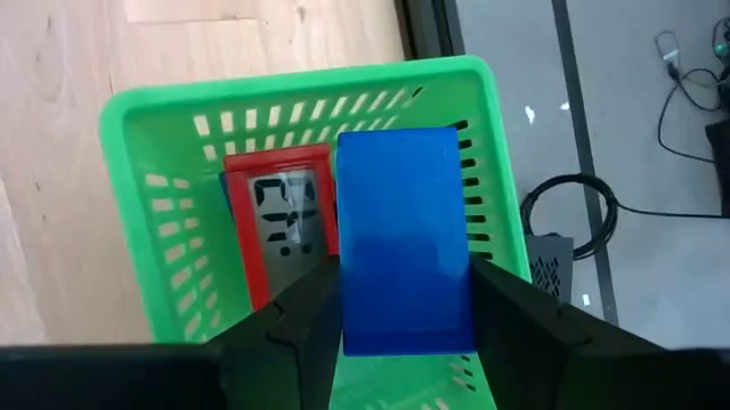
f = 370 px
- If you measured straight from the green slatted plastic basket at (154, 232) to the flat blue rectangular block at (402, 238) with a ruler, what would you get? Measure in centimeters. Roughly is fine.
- 7 cm
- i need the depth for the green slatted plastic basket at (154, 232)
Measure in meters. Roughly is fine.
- 0.10 m
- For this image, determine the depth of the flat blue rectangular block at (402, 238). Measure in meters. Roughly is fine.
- 0.10 m
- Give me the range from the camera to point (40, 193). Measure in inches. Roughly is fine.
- 5 in
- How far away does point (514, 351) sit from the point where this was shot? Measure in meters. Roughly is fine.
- 0.07 m
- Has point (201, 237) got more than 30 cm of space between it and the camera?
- no
